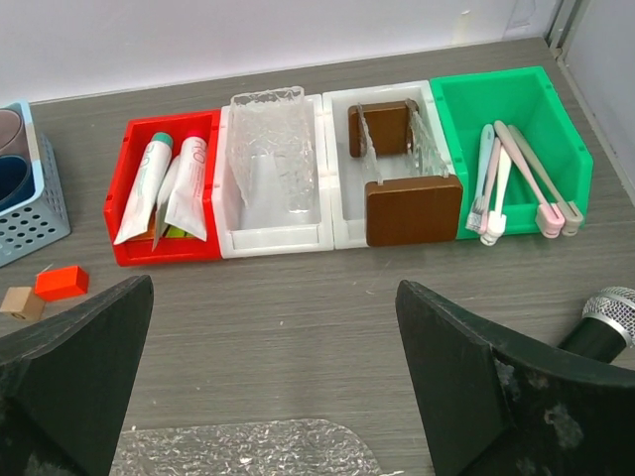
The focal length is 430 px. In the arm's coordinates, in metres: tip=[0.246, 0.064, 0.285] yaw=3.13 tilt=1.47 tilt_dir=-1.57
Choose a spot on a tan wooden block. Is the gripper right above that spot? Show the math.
Tan wooden block: pixel (24, 304)
Going straight down, the gripper lands at: (332, 430)
Offset right in the image ≈ -0.328 m
Offset up in the image ≈ 0.131 m
Image right, in the arm's axes = (cos(yaw), sin(yaw)) = (cos(3.13), sin(3.13)) = (-1.000, 0.012)
Image up, in the arm's axes = (-sin(yaw), cos(yaw)) = (-0.012, -1.000)
Move = offset right × image right + offset up × image up = -0.328 × (-1.000, 0.012) + 0.131 × (-0.012, -1.000) = (0.326, -0.135) m
New position = tip + move = (0.246, 0.064) + (0.326, -0.135) = (0.572, -0.071) m
Distance to move = √(0.326² + (-0.135)²) = 0.353 m
Lined up (within 0.02 m)? 0.353 ≥ 0.02, so no
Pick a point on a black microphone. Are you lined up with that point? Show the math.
Black microphone: pixel (617, 326)
Going straight down, the gripper lands at: (332, 430)
Offset right in the image ≈ 0.240 m
Offset up in the image ≈ 0.064 m
Image right, in the arm's axes = (cos(yaw), sin(yaw)) = (cos(3.13), sin(3.13)) = (-1.000, 0.012)
Image up, in the arm's axes = (-sin(yaw), cos(yaw)) = (-0.012, -1.000)
Move = offset right × image right + offset up × image up = 0.240 × (-1.000, 0.012) + 0.064 × (-0.012, -1.000) = (-0.241, -0.061) m
New position = tip + move = (0.246, 0.064) + (-0.241, -0.061) = (0.005, 0.003) m
Distance to move = √((-0.241)² + (-0.061)²) = 0.249 m
Lined up (within 0.02 m)? 0.249 ≥ 0.02, so no
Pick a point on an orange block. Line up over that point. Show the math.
Orange block: pixel (62, 283)
Going straight down, the gripper lands at: (332, 430)
Offset right in the image ≈ -0.292 m
Offset up in the image ≈ 0.157 m
Image right, in the arm's axes = (cos(yaw), sin(yaw)) = (cos(3.13), sin(3.13)) = (-1.000, 0.012)
Image up, in the arm's axes = (-sin(yaw), cos(yaw)) = (-0.012, -1.000)
Move = offset right × image right + offset up × image up = -0.292 × (-1.000, 0.012) + 0.157 × (-0.012, -1.000) = (0.290, -0.161) m
New position = tip + move = (0.246, 0.064) + (0.290, -0.161) = (0.536, -0.097) m
Distance to move = √(0.290² + (-0.161)²) = 0.332 m
Lined up before moving (within 0.02 m)? 0.332 ≥ 0.02, so no
